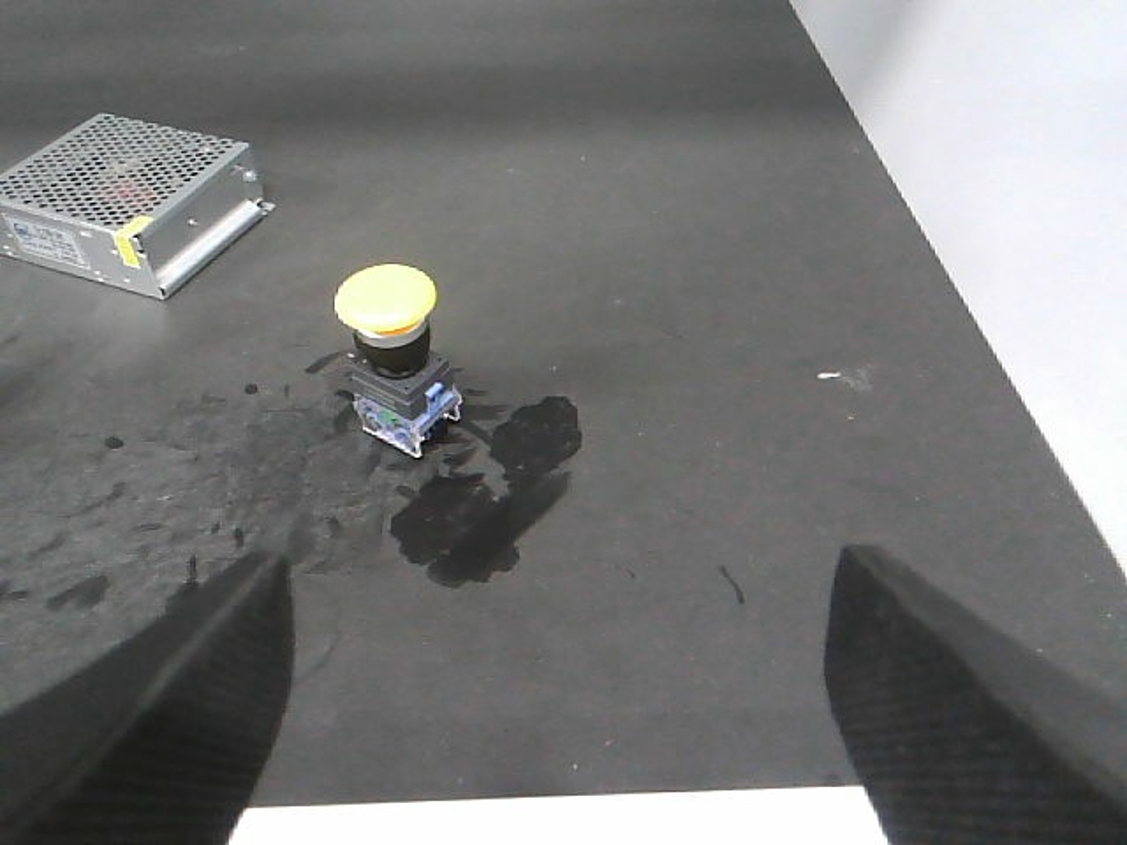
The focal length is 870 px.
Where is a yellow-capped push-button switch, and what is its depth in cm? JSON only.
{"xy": [384, 300], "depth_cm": 34.2}
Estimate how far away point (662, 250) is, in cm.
50.2
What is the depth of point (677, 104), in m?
0.64
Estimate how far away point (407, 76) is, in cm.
65.8
